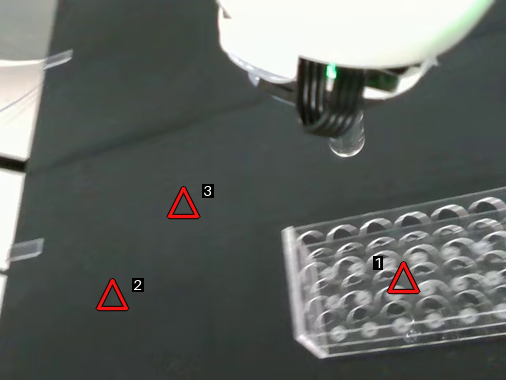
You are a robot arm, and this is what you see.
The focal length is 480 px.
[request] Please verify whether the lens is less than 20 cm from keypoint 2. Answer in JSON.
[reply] {"value": false}
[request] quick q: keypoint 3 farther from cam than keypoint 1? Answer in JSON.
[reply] {"value": true}
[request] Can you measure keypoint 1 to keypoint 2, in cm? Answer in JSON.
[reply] {"value_cm": 26.6}
